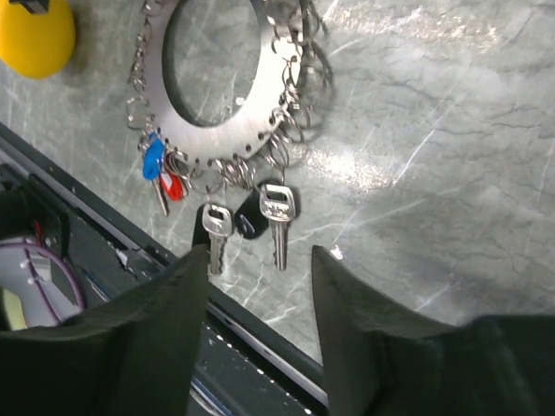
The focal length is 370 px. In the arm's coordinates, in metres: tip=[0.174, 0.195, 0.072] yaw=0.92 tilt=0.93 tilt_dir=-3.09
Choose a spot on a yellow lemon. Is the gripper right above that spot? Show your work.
Yellow lemon: pixel (35, 44)
Going straight down, the gripper lands at: (338, 224)
Error right in the image ≈ -0.259 m
Error up in the image ≈ 0.118 m
Image right, in the arm's axes = (cos(yaw), sin(yaw)) = (cos(0.92), sin(0.92)) = (0.606, 0.796)
Image up, in the arm's axes = (-sin(yaw), cos(yaw)) = (-0.796, 0.606)
Move = error right · image right + error up · image up = -0.259 · (0.606, 0.796) + 0.118 · (-0.796, 0.606) = (-0.251, -0.135) m
Goal = tip + move = (0.174, 0.195) + (-0.251, -0.135) = (-0.077, 0.060) m
Length of the move = √((-0.251)² + (-0.135)²) = 0.285 m
Lined up (within 0.02 m)? 0.285 ≥ 0.02, so no
